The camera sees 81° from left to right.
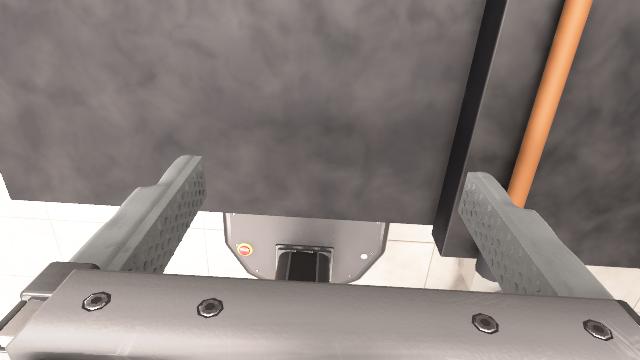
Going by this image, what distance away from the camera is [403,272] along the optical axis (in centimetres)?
154.6

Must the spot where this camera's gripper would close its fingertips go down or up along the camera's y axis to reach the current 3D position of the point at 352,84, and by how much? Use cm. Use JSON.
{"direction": "up", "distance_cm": 8.7}

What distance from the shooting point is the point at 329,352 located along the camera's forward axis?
0.062m

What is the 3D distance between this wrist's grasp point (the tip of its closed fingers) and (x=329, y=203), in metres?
0.235

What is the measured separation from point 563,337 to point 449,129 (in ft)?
1.015

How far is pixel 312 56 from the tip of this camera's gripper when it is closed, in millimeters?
199

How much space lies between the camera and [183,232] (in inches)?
5.53

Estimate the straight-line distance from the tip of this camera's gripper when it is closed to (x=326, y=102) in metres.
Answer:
0.198

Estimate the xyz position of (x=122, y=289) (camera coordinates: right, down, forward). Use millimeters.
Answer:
(-38, 21, 72)

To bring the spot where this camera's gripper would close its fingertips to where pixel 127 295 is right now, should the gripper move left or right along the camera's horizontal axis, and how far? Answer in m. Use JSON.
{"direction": "left", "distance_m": 0.042}

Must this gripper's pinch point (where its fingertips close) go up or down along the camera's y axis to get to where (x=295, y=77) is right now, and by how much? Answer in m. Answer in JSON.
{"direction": "up", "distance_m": 0.093}

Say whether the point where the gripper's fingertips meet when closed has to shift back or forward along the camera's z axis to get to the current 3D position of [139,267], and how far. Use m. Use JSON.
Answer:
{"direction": "back", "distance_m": 0.059}

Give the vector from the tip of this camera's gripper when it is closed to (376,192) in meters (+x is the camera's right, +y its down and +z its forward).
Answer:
(0.052, 0.011, 0.227)

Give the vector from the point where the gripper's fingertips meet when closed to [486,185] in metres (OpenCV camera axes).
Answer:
(0.059, 0.000, -0.016)

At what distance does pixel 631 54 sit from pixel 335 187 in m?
0.263

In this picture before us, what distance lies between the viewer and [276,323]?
0.219 feet

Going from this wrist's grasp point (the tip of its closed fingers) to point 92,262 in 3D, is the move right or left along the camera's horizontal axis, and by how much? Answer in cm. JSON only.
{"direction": "left", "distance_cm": 6.4}

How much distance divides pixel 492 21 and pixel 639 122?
149 millimetres

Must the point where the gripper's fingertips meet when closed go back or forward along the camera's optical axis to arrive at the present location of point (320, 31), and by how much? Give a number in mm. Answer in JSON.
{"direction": "forward", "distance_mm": 156}

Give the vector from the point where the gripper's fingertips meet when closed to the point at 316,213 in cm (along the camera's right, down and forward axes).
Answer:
(-1.0, 3.4, 24.0)
